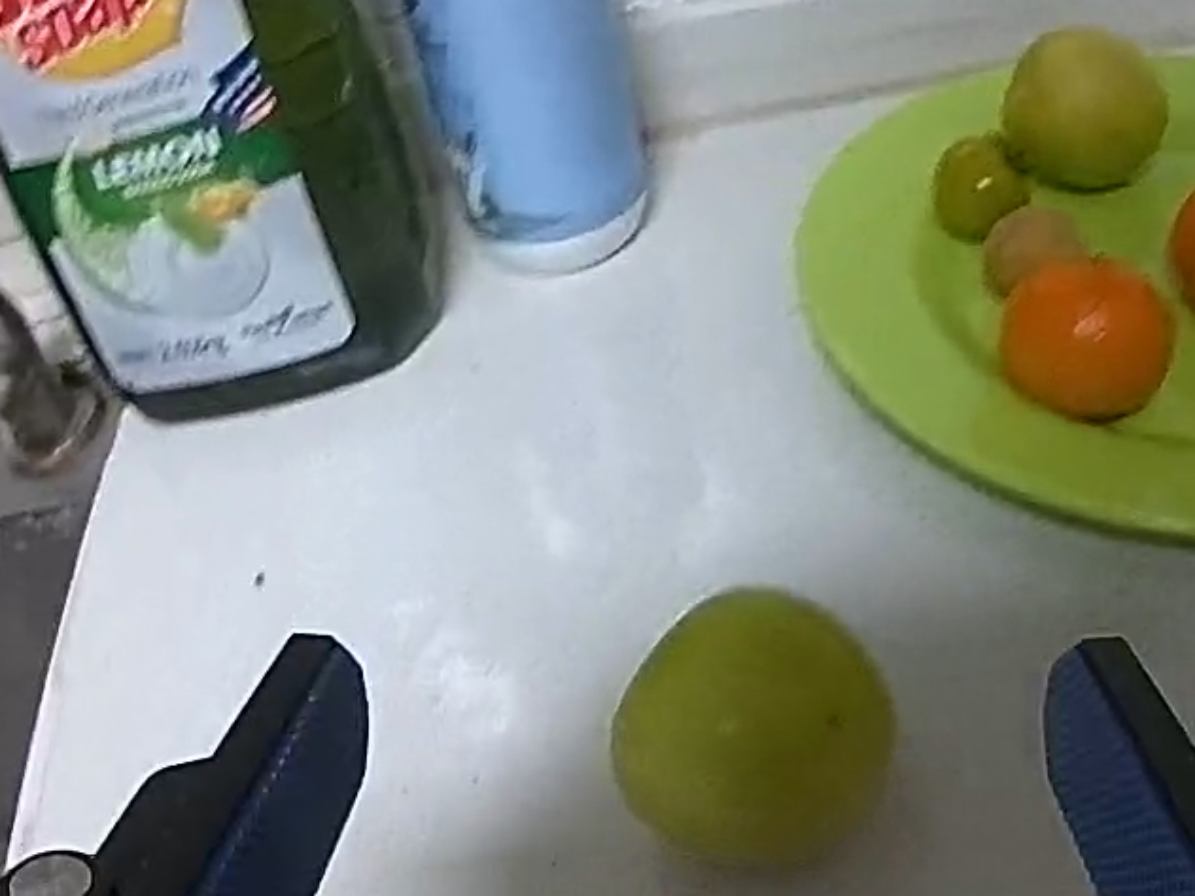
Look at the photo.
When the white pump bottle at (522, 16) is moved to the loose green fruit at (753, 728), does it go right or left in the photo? right
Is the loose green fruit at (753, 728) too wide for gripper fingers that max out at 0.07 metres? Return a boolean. false
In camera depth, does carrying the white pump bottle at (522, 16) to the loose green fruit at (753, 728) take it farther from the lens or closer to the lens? closer
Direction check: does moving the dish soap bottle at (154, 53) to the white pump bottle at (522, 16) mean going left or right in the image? right
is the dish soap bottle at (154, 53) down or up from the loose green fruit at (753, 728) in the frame up
